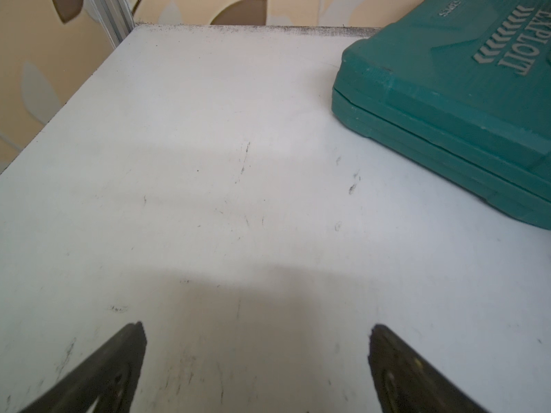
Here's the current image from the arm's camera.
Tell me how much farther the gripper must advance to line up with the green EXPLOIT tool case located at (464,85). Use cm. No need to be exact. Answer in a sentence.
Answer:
The fingertips would come level with the green EXPLOIT tool case located at (464,85) after a forward move of 11 centimeters.
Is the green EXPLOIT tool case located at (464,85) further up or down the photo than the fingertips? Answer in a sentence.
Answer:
The green EXPLOIT tool case located at (464,85) is further up in the photo.
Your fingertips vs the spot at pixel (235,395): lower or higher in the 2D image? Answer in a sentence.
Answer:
In the 2D image, the fingertips appear higher than the spot at pixel (235,395).
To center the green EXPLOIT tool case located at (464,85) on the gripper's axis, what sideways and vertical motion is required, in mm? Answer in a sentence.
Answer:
In gripper coordinates, pointing the fingers straight at the green EXPLOIT tool case located at (464,85) calls for a shift of 143 millimeters right and 86 millimeters up.
